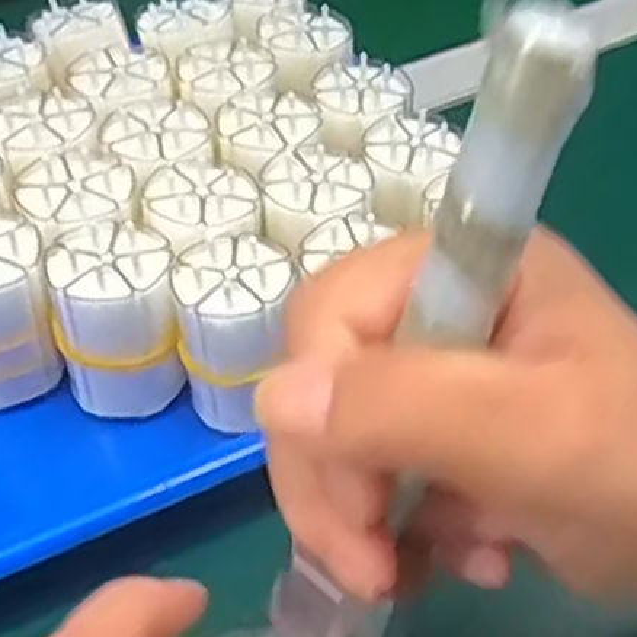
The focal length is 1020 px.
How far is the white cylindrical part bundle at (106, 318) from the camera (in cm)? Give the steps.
Endpoints: (105, 218), (127, 419)
Physical size ≈ 6.7 cm
Size in pixels = sqrt((127 - 105)^2 + (419 - 218)^2) = 202 px
Depth = focal length * physical size / size in pixels = 1020 * 6.7 / 202 = 33.8 cm
